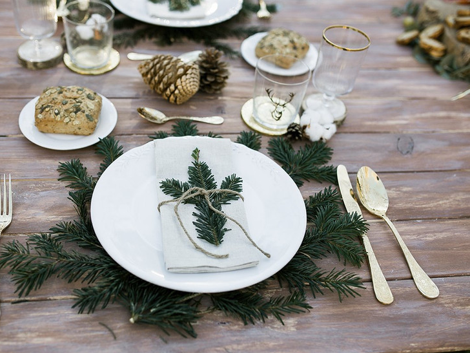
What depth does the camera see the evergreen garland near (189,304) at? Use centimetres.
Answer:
about 72.2 centimetres
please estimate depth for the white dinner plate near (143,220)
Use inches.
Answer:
about 30.0 inches
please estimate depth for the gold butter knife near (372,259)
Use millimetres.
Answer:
about 792 millimetres
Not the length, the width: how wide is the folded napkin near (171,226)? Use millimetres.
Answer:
about 98 millimetres
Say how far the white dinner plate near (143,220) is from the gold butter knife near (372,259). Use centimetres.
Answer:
about 28.7 centimetres
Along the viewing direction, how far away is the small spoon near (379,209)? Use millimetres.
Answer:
about 857 millimetres
